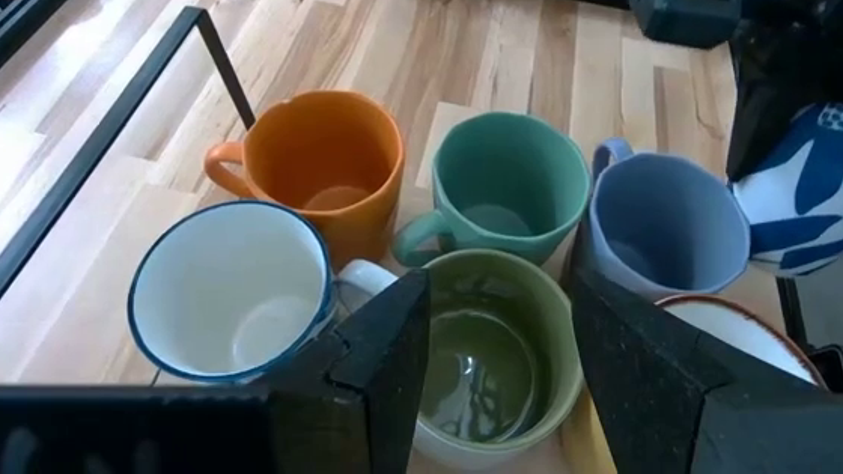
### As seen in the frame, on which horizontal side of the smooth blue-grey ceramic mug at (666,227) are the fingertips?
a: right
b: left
b

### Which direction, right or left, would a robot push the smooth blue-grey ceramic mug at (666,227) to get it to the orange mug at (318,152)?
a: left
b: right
a

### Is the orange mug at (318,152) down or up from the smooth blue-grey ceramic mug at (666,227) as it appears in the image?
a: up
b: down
a

